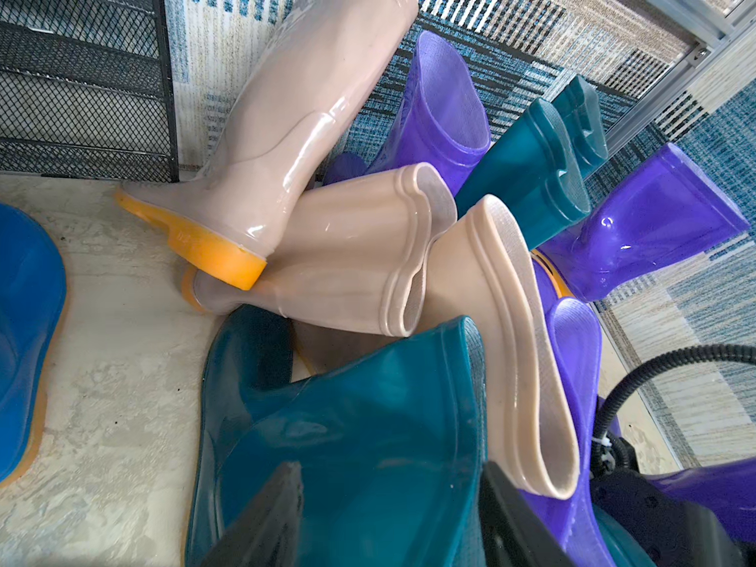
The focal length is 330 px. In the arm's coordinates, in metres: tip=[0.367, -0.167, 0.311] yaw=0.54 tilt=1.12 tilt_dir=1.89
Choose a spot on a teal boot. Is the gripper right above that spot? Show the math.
Teal boot: pixel (379, 425)
Where the gripper would land: (267, 519)
Offset right in the image ≈ 0.037 m
Offset up in the image ≈ 0.041 m
Image right, in the arm's axes = (cos(yaw), sin(yaw)) = (cos(0.54), sin(0.54)) = (0.858, 0.514)
Image up, in the arm's axes = (-sin(yaw), cos(yaw)) = (-0.514, 0.858)
Move = offset right × image right + offset up × image up = 0.037 × (0.858, 0.514) + 0.041 × (-0.514, 0.858) = (0.011, 0.054) m
New position = tip + move = (0.367, -0.167) + (0.011, 0.054) = (0.378, -0.113) m
Distance to move = √(0.011² + 0.054²) = 0.055 m
Lined up (within 0.02 m)? 0.055 ≥ 0.02, so no
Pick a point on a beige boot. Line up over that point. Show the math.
Beige boot: pixel (224, 214)
Where the gripper would land: (267, 519)
Offset right in the image ≈ -0.089 m
Offset up in the image ≈ 0.182 m
Image right, in the arm's axes = (cos(yaw), sin(yaw)) = (cos(0.54), sin(0.54)) = (0.858, 0.514)
Image up, in the arm's axes = (-sin(yaw), cos(yaw)) = (-0.514, 0.858)
Move = offset right × image right + offset up × image up = -0.089 × (0.858, 0.514) + 0.182 × (-0.514, 0.858) = (-0.170, 0.110) m
New position = tip + move = (0.367, -0.167) + (-0.170, 0.110) = (0.197, -0.057) m
Distance to move = √((-0.170)² + 0.110²) = 0.202 m
Lined up to begin with (within 0.02 m)? 0.202 ≥ 0.02, so no
